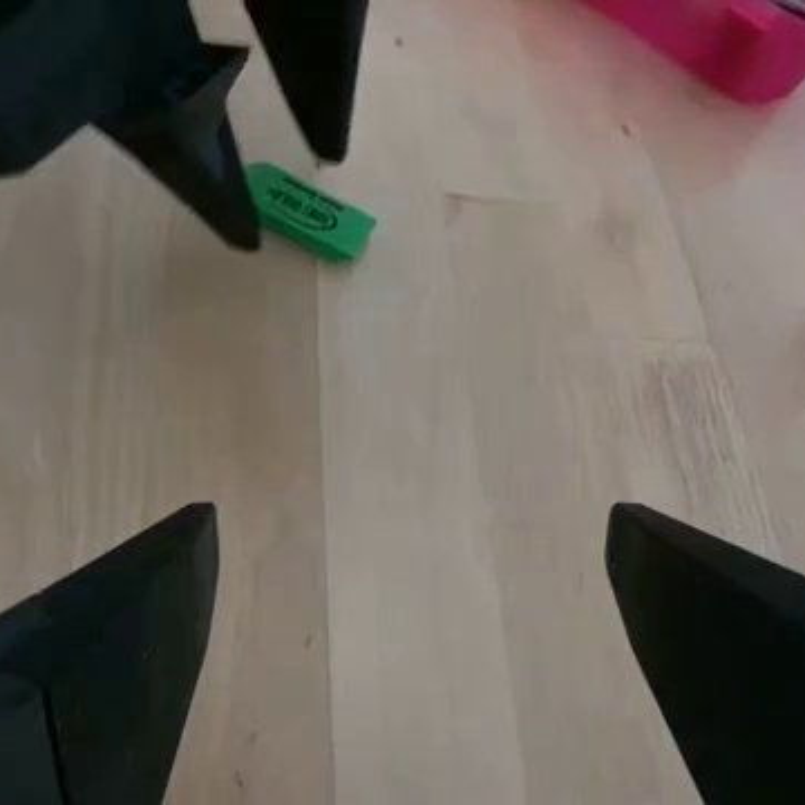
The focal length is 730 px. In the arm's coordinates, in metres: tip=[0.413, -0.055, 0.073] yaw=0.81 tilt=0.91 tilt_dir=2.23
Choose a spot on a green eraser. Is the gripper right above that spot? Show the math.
Green eraser: at (325, 224)
Spot straight below the gripper: (324, 647)
Gap right in the picture ≈ -0.002 m
Gap up in the picture ≈ 0.130 m
Picture right, in the arm's axes = (cos(yaw), sin(yaw)) = (cos(0.81), sin(0.81)) = (0.689, 0.724)
Picture up, in the arm's axes = (-sin(yaw), cos(yaw)) = (-0.724, 0.689)
Move = gap right · picture right + gap up · picture up = -0.002 · (0.689, 0.724) + 0.130 · (-0.724, 0.689) = (-0.095, 0.088) m
Target = tip + move = (0.413, -0.055) + (-0.095, 0.088) = (0.318, 0.033) m
Length of the move = √((-0.095)² + 0.088²) = 0.129 m
Lined up (within 0.02 m)? 0.129 ≥ 0.02, so no
